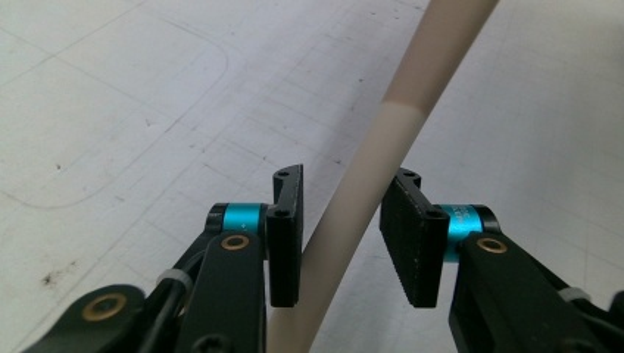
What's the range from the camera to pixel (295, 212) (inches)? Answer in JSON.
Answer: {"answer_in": 3.0}
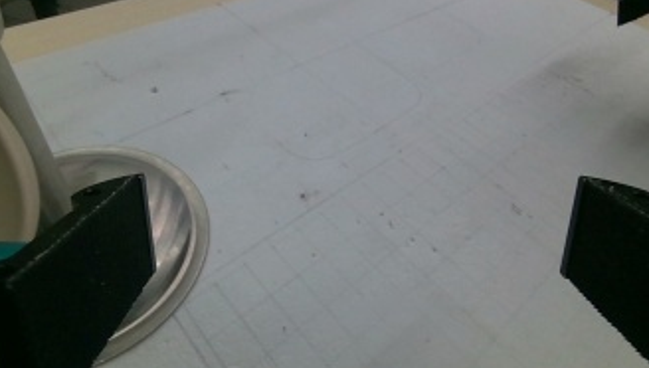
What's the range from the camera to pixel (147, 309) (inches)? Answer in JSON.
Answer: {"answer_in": 8.7}
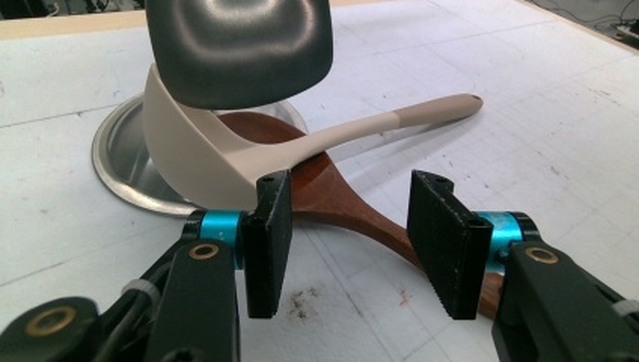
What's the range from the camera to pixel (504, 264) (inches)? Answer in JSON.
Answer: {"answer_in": 3.1}
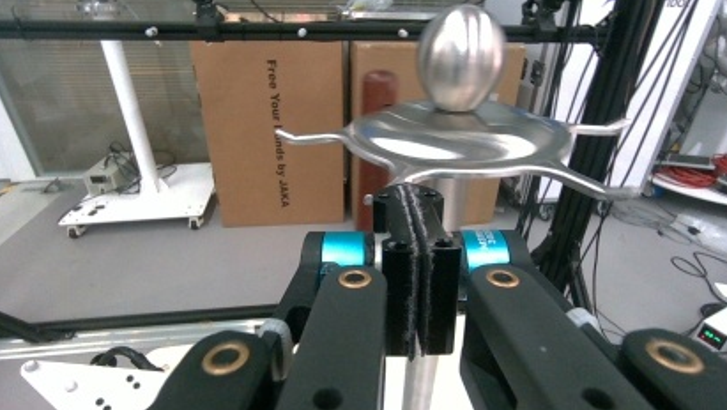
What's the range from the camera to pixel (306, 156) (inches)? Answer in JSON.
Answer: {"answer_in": 70.5}
